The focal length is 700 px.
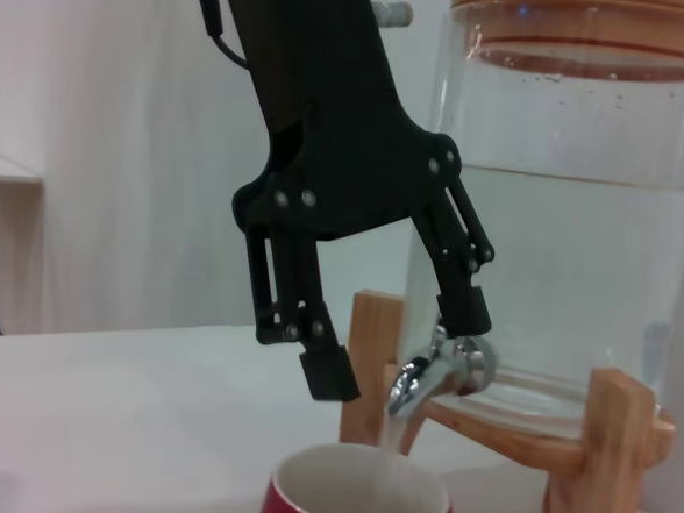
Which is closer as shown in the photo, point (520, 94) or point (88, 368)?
point (520, 94)

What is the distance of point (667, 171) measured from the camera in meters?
0.337

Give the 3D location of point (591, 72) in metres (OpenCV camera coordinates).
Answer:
(0.115, -0.084, 0.326)

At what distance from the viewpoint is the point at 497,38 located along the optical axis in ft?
1.119

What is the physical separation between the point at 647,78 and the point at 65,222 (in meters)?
1.389

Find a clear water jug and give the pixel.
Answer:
(576, 249)

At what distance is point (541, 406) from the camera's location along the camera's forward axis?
357 millimetres

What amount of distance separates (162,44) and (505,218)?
93.3cm

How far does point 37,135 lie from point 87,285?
1.382 ft

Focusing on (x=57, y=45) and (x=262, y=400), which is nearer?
(x=262, y=400)

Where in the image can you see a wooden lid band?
(576, 16)

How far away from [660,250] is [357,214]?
16.5cm

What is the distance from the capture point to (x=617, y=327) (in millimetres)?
348

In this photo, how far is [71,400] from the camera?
0.576 meters

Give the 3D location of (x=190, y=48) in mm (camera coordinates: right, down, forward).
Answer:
(-228, -313, 1072)

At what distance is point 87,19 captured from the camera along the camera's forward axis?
1.377 m

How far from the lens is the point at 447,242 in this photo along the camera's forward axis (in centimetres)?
30.8

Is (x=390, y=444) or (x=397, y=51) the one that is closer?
(x=390, y=444)

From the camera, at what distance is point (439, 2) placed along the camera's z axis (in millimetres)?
674
